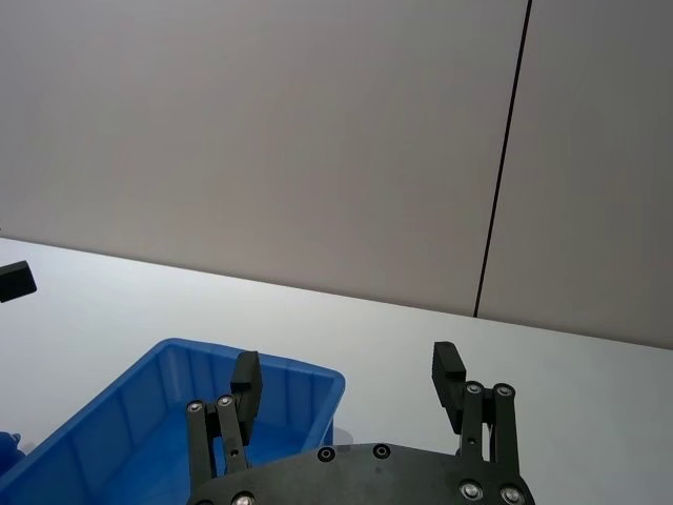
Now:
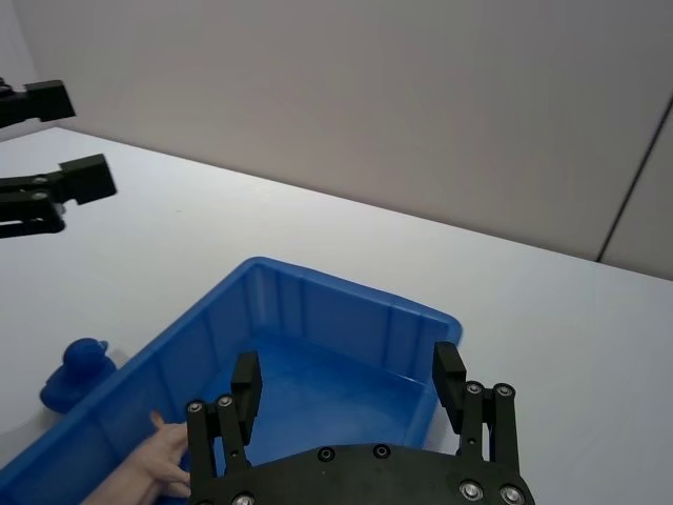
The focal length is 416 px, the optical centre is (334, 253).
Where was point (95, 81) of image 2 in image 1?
[12, 187]
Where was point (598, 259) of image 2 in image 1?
[474, 314]
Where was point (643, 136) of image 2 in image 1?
[483, 213]
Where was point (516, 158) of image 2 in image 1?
[396, 236]
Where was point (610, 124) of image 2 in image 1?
[459, 206]
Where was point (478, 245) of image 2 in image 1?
[375, 311]
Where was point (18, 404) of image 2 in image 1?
out of view
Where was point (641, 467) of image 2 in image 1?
hidden
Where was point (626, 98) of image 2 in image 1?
[465, 186]
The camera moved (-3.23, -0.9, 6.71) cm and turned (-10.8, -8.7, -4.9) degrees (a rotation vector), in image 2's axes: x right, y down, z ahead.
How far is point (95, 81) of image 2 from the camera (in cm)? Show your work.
Match in image 1: (12, 187)
Lens distortion: small
Without the rotation = (12, 187) rotated by (10.8, 8.7, 4.9) degrees = (99, 90)
Disparity in y = 90 - 81 = 9 px, too small to triangulate
Estimated depth: about 70.8 cm
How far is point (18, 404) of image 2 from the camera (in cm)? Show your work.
Match in image 1: out of view, so can't triangulate
Estimated depth: about 31.5 cm
